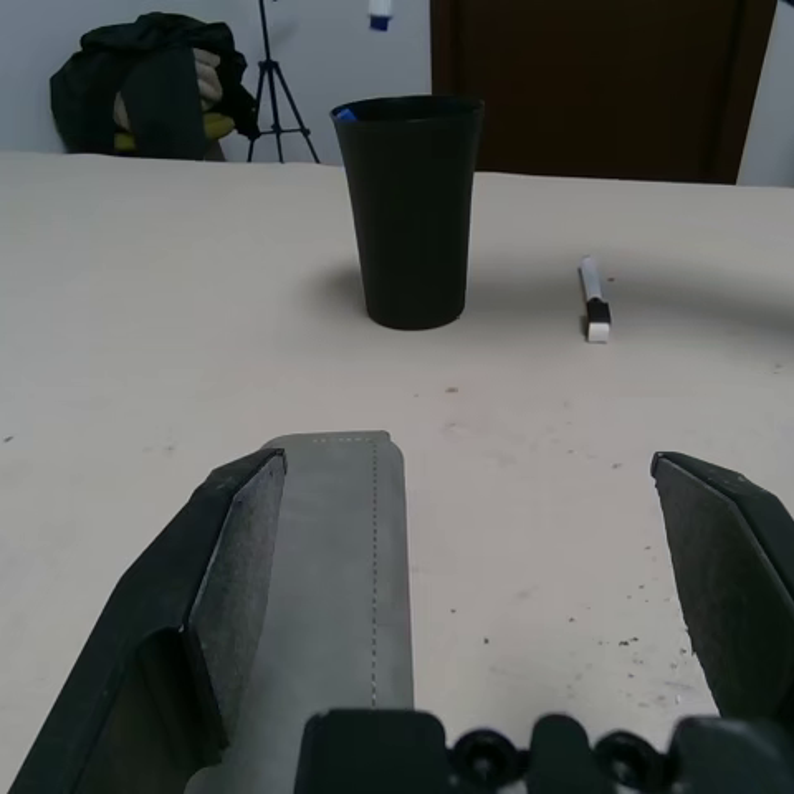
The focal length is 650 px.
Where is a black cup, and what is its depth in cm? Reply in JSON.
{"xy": [409, 148], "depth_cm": 31.1}
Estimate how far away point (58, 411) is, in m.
0.321
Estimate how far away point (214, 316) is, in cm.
40.4
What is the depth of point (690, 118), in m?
1.956
